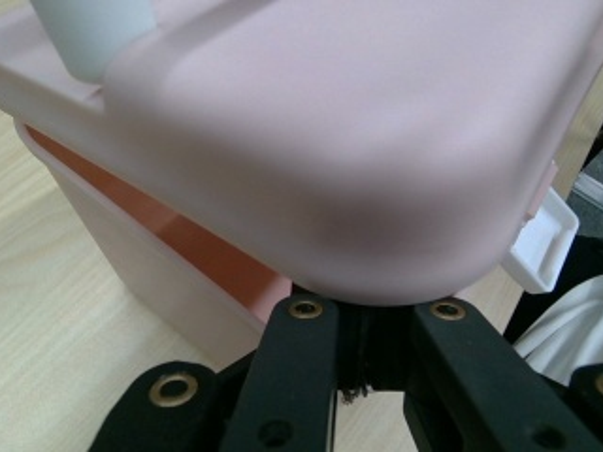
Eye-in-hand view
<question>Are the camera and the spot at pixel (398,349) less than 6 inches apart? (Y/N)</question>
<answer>Y.</answer>
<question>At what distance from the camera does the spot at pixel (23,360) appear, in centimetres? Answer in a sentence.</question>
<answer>The z-distance from the camera to the spot at pixel (23,360) is 21.4 centimetres.</answer>
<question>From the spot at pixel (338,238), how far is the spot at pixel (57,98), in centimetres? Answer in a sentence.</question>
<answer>The spot at pixel (57,98) lies at a distance from the spot at pixel (338,238) of about 7.4 centimetres.</answer>
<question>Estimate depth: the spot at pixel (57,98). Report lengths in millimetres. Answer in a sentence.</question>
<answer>In camera coordinates, the spot at pixel (57,98) has a depth of 96 millimetres.</answer>
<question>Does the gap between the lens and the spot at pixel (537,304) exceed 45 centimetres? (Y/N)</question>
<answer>N.</answer>
